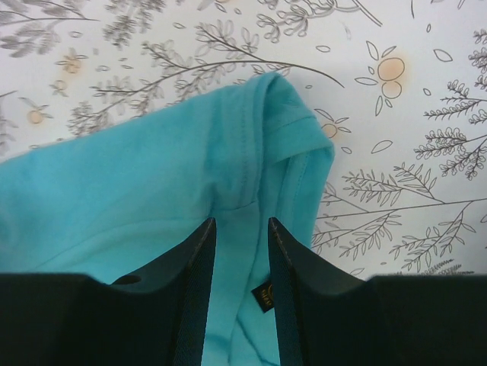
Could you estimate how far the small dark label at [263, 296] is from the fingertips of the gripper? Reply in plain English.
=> It's 56mm.
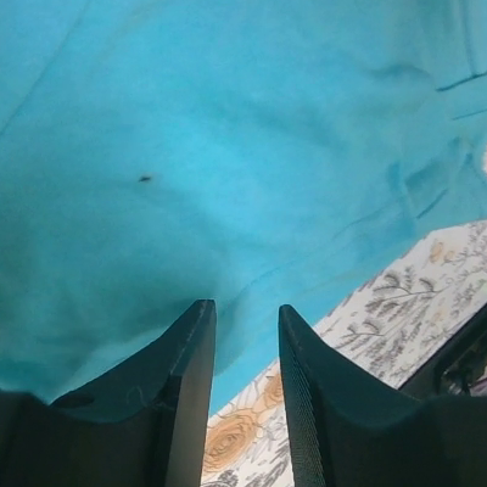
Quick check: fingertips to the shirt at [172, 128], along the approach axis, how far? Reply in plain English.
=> Roughly 26mm ahead of the tips.
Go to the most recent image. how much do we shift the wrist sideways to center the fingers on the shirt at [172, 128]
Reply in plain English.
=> My estimate is 19mm to the left.
